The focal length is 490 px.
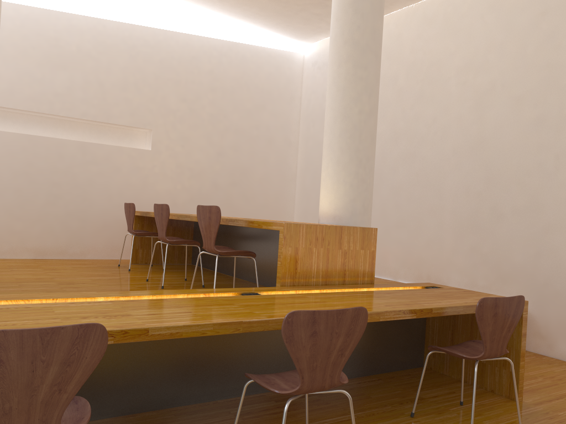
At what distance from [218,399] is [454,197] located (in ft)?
10.9

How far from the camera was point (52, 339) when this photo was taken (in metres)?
1.27

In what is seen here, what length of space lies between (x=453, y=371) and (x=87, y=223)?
4355mm

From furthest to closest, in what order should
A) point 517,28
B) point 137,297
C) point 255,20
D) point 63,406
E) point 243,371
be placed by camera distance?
point 255,20, point 517,28, point 243,371, point 137,297, point 63,406

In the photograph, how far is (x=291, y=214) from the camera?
7339 millimetres

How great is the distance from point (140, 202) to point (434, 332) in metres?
4.01

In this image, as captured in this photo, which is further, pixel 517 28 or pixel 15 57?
pixel 15 57

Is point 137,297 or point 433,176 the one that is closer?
point 137,297

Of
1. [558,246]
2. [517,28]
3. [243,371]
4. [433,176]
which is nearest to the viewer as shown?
[243,371]

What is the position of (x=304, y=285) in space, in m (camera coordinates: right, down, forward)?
(0.13, 0.45, 3.02)

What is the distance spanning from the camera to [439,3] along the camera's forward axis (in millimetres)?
5270

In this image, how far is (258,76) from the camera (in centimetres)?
699

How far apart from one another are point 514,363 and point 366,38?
2536 millimetres

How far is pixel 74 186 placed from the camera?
5.70 m

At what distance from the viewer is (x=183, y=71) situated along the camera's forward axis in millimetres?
6375

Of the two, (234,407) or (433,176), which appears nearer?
(234,407)

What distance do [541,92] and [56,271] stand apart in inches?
183

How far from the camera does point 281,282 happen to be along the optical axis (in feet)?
9.62

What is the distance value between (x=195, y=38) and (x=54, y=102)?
2.00 meters

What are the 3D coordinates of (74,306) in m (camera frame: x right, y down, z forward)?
(-0.84, 0.38, 1.97)

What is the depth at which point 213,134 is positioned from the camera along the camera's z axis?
6.63 metres

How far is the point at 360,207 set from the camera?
12.5 ft

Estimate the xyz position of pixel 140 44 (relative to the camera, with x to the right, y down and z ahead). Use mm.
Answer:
(-1763, -2071, 6071)
